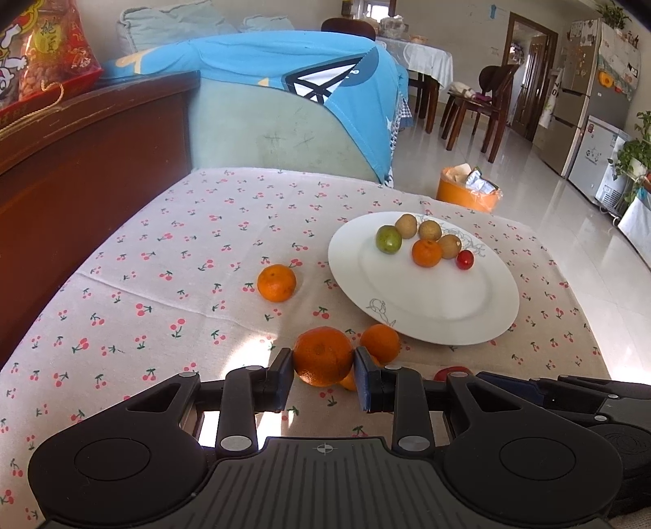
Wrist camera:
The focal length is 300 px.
Input: Say the depth of the spot at pixel (576,184).
Output: The spot at pixel (576,184) sits about 201.8 centimetres away.
Input: Which is the more distant of the mandarin @ (324,356) and the spot at pixel (130,105)?
Output: The spot at pixel (130,105) is the farther one.
Input: Would the spot at pixel (235,396) be farther from the viewpoint than the spot at pixel (136,280)? Answer yes or no.
Output: No
